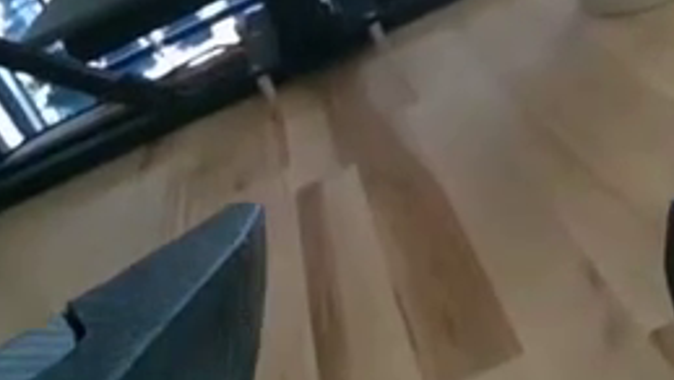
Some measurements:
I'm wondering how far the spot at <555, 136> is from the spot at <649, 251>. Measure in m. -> 0.127 metres
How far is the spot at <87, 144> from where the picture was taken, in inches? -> 30.9 inches
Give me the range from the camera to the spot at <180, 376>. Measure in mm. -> 77 millimetres
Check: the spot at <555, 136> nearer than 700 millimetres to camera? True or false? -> true
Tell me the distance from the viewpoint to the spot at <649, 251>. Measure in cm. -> 36.1 centimetres
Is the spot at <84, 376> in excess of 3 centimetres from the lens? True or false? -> true
